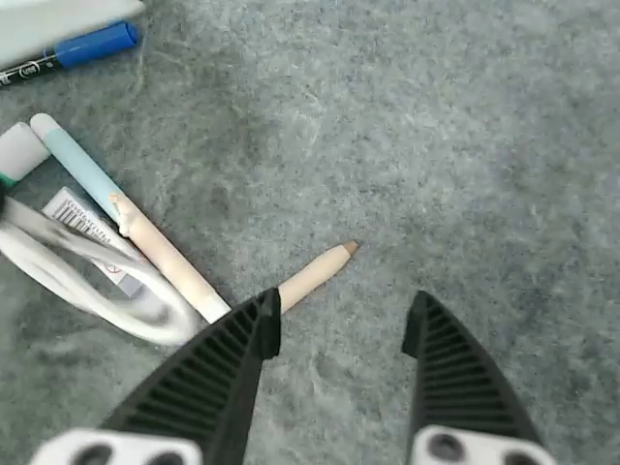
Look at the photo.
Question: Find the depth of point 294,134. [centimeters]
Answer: approx. 21.7 centimeters

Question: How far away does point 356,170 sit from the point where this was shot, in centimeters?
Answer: approx. 21.1 centimeters

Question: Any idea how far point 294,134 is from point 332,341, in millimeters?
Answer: approx. 102 millimeters

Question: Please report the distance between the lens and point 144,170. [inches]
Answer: approx. 8.7 inches

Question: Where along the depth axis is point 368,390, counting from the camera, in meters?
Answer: approx. 0.193 meters

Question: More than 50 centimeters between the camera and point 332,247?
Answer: nope

